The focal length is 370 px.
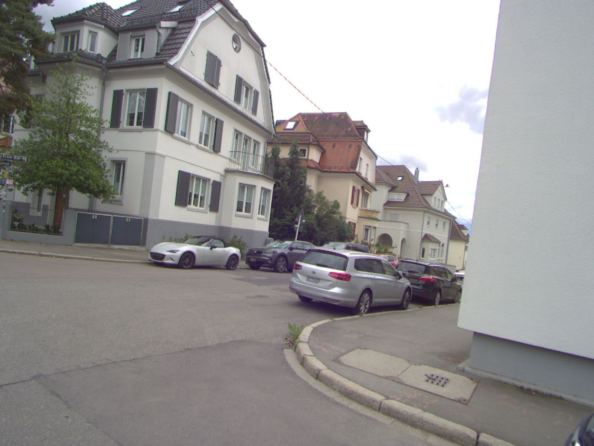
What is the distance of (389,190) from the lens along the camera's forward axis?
180 ft

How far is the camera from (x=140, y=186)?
17.2 meters

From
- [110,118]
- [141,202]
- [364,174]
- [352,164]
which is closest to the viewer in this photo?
[141,202]

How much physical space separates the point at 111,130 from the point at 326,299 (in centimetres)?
1519

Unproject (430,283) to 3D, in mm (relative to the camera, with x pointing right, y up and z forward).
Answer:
(4548, -1960, 12341)

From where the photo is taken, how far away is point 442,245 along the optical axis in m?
58.3

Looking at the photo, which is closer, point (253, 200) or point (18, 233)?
point (18, 233)

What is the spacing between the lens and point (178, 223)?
60.8 ft

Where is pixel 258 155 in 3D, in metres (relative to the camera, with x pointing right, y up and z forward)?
(-2.59, 4.43, 25.37)

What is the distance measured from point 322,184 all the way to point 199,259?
74.7 feet

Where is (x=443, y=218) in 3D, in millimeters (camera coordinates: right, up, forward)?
(23007, 605, 57426)

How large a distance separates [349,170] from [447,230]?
3303 centimetres

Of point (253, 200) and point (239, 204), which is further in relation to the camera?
point (239, 204)

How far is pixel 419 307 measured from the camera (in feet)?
39.5

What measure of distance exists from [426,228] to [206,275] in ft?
149

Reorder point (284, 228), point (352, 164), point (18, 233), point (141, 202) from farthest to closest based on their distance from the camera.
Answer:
1. point (352, 164)
2. point (284, 228)
3. point (141, 202)
4. point (18, 233)

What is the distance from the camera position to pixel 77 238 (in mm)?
14530

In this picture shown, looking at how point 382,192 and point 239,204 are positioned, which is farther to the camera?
point 382,192

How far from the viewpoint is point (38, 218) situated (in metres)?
18.3

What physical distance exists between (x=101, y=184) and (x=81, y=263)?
14.1 feet

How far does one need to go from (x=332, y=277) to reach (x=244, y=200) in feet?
48.6

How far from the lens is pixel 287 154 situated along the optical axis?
114 feet

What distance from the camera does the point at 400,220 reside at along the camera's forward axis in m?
52.8
